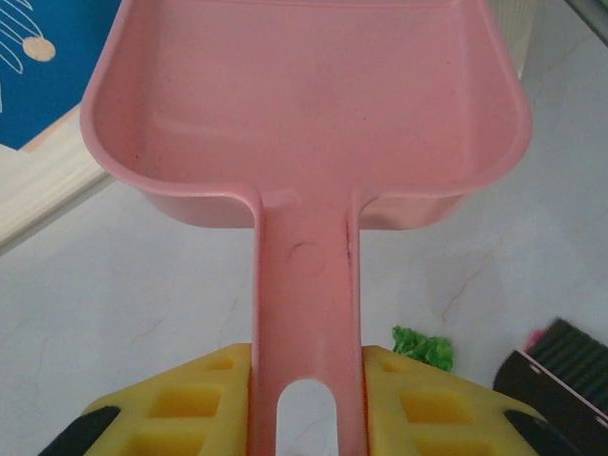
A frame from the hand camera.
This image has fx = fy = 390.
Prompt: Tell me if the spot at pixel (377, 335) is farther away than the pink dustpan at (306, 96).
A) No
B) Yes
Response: B)

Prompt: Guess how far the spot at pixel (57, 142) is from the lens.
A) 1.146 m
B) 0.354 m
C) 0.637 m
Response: C)

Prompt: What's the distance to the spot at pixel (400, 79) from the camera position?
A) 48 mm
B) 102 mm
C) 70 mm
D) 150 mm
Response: D)

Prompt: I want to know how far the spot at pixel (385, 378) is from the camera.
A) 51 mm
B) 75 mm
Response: B)

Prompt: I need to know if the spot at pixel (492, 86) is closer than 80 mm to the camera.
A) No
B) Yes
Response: A)

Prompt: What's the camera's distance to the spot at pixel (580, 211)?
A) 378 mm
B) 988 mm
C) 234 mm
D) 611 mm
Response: A)

